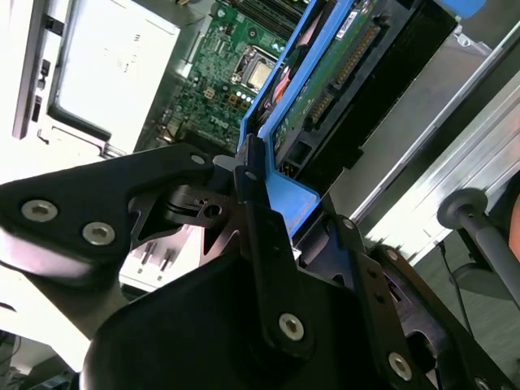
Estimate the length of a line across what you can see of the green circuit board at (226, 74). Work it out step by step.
Real span ≈ 16.0 cm
Opposite edges: (199, 133), (252, 21)
Span in the image = sqrt((252 - 199)^2 + (133 - 21)^2) = 124 px
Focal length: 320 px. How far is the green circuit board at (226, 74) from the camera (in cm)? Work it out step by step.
Distance = focal length * real span / span in the image = 320 * 16.0 / 124 = 41.3 cm
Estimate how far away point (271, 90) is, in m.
0.205
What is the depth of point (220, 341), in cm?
6.2
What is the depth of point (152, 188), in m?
0.089
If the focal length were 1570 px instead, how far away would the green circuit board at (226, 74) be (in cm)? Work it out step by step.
Distance = focal length * real span / span in the image = 1570 * 16.0 / 124 = 202.6 cm
